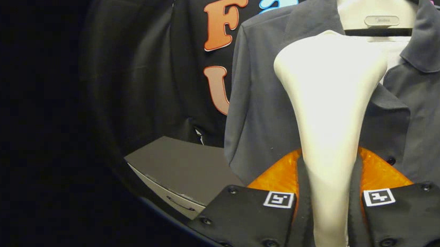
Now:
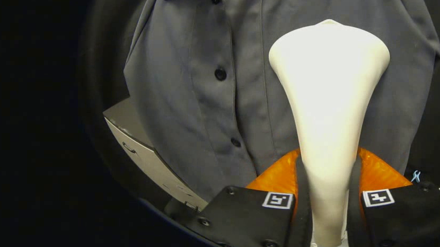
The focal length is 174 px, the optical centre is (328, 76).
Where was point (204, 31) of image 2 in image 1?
[386, 123]
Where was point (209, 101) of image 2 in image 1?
hidden
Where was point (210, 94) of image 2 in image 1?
hidden
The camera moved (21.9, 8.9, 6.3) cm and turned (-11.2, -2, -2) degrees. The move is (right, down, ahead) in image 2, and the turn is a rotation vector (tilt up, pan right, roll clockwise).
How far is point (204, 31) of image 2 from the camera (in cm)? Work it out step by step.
In image 1: (386, 123)
Lens distortion: too large to triangulate
Depth ≈ 15.1 cm
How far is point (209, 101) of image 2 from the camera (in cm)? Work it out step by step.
In image 1: hidden, so can't triangulate
Depth ≈ 16.9 cm
